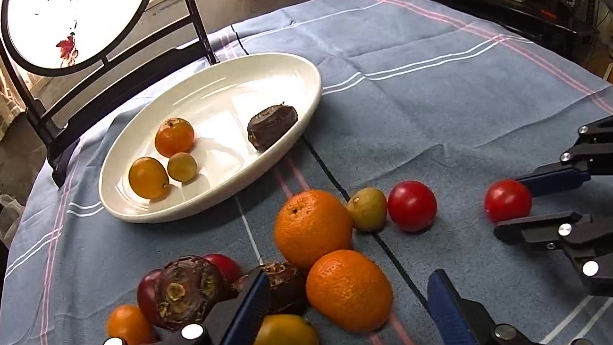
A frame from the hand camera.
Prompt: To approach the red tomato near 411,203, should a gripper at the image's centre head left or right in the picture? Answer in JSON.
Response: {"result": "right"}

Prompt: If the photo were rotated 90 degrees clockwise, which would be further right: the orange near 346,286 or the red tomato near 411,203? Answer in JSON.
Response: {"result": "the red tomato"}

